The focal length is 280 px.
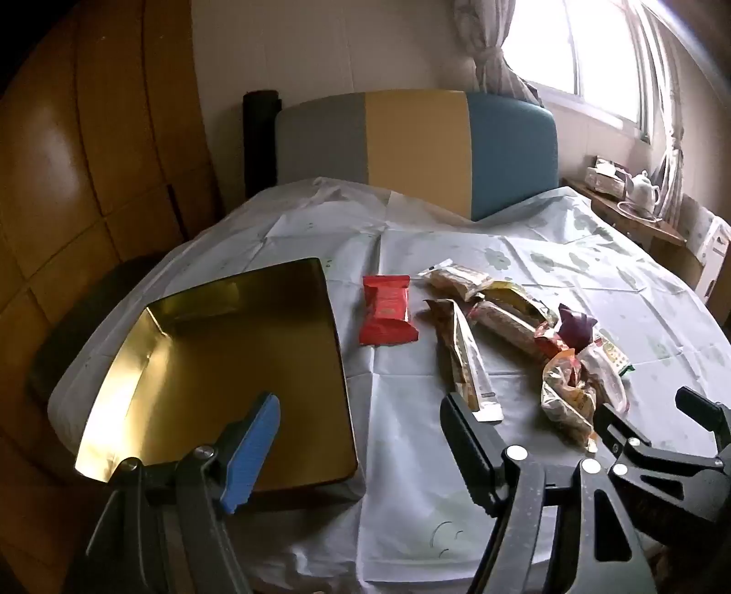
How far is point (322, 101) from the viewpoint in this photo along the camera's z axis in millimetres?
832

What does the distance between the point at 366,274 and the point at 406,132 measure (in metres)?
0.742

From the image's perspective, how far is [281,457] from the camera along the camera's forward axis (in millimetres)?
203

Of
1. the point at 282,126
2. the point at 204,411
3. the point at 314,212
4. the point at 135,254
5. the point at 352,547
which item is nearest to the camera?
the point at 352,547

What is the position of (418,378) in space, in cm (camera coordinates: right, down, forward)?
(5.6, 5.5, 25.5)

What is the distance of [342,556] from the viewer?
0.140 meters

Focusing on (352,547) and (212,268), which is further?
(212,268)

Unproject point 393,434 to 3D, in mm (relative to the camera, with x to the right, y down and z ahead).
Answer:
(28, 93, 212)

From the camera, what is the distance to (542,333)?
23.9 centimetres

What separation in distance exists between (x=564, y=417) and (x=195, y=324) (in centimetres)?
44.8

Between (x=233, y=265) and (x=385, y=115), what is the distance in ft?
2.561

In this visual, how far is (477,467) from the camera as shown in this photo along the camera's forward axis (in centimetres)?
7.1

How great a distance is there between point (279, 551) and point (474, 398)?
201mm

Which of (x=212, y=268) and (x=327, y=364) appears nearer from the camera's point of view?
(x=327, y=364)

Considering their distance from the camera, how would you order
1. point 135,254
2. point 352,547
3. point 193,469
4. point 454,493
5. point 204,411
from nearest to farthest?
point 193,469 → point 352,547 → point 454,493 → point 204,411 → point 135,254

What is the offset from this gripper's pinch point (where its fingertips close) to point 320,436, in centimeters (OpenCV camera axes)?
(-3.2, 6.1, 8.5)

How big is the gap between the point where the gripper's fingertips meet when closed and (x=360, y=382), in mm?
128

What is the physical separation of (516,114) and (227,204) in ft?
4.826

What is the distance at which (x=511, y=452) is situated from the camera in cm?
6.8

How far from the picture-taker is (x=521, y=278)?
1.237 feet

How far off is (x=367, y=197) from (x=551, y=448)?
0.901 meters

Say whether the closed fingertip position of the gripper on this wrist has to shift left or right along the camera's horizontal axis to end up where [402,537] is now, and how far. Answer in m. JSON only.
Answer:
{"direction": "right", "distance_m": 0.029}

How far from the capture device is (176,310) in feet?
1.145

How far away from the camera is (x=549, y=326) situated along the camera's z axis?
0.256 meters

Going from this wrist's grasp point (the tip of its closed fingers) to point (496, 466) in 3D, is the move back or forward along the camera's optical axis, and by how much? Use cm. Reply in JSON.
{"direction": "back", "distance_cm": 6.5}

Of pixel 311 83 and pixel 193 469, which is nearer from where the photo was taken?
pixel 193 469

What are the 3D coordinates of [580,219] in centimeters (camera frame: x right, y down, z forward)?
(71.8, -32.3, 65.8)
